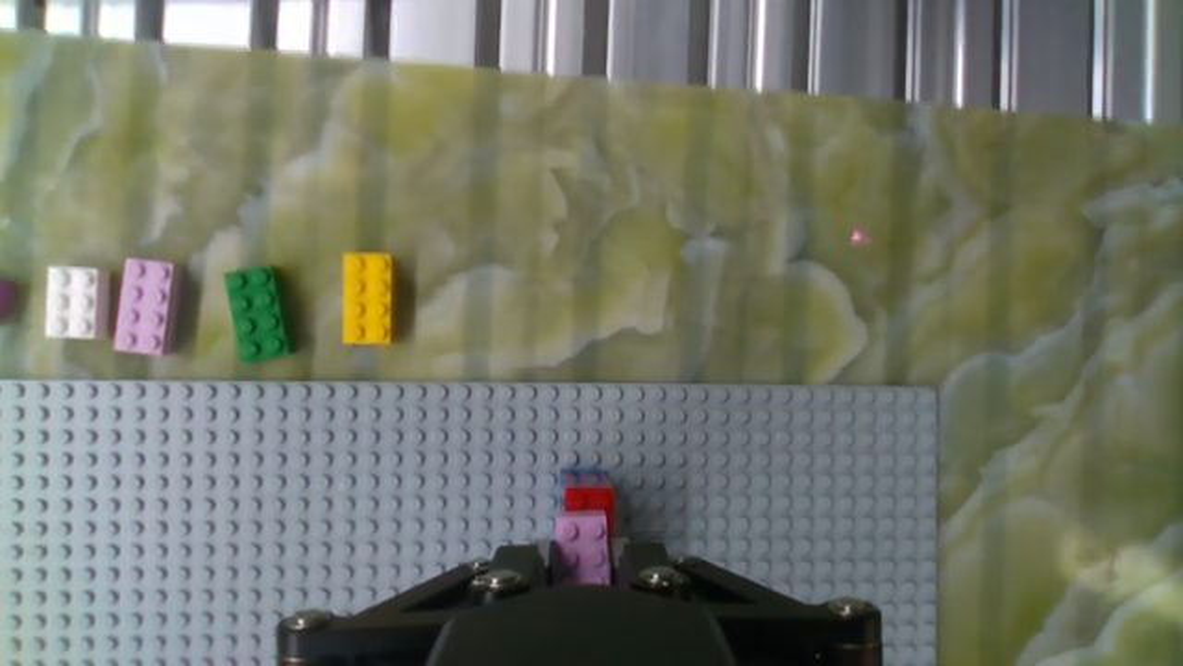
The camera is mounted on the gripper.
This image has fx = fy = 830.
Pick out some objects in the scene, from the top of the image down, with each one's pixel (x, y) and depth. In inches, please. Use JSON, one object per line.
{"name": "yellow lego brick", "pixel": [368, 278], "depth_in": 11.5}
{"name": "white lego brick", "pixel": [76, 296], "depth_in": 11.2}
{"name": "green lego brick", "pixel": [259, 322], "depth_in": 11.4}
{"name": "red lego brick", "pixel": [575, 498], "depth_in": 10.5}
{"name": "gray lego baseplate", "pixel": [146, 522], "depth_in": 11.5}

